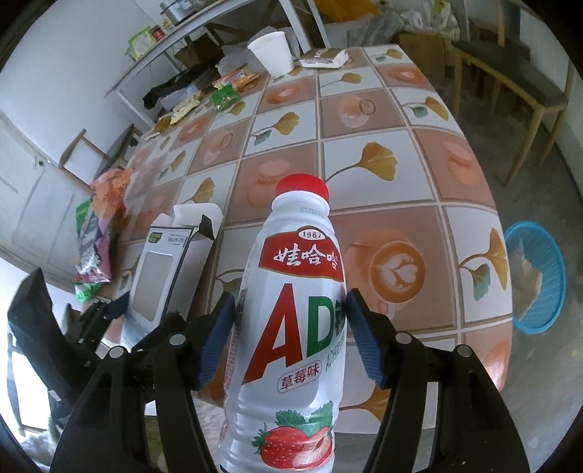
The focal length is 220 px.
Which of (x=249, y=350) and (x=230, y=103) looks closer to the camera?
(x=249, y=350)

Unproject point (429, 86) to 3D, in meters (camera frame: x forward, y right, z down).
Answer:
(0.216, 0.202, -0.222)

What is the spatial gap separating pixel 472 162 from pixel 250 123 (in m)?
0.29

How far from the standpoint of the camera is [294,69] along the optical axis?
345 mm

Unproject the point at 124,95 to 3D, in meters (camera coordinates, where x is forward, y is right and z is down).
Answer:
(0.886, -1.029, -0.908)

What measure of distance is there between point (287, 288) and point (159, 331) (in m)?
0.12

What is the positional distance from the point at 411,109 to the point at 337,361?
0.26 metres

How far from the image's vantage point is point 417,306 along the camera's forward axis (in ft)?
0.41

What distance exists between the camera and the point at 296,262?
110mm

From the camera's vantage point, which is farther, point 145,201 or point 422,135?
point 145,201

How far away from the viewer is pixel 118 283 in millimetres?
258

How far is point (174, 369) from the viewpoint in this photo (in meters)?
0.06

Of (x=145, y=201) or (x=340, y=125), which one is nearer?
(x=340, y=125)

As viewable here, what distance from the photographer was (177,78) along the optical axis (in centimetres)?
102.6

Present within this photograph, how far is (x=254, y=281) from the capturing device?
112 mm

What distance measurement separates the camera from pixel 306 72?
32.2 centimetres

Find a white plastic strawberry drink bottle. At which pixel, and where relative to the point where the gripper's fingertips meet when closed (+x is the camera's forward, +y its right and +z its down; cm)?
[292, 328], offset (-3.3, 0.0, 0.3)

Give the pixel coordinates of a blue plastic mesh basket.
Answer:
(547, 291)

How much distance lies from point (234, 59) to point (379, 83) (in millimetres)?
1223
